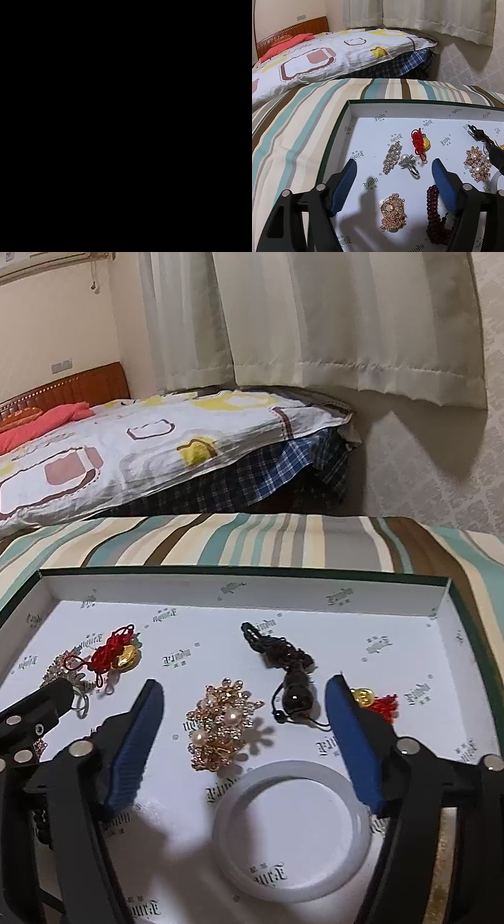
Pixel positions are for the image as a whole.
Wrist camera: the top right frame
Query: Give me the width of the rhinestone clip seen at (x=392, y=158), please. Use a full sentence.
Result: Edge to edge, the rhinestone clip seen at (x=392, y=158) spans 1.7 centimetres.
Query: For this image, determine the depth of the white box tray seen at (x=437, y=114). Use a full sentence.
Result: The range from the camera to the white box tray seen at (x=437, y=114) is 20.9 centimetres.
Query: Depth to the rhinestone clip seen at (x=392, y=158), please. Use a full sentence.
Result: Seen from the camera, the rhinestone clip seen at (x=392, y=158) lies at a depth of 16.1 centimetres.
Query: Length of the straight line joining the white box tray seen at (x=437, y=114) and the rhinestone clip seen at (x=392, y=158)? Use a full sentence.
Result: The actual distance between the white box tray seen at (x=437, y=114) and the rhinestone clip seen at (x=392, y=158) is close to 10.6 centimetres.
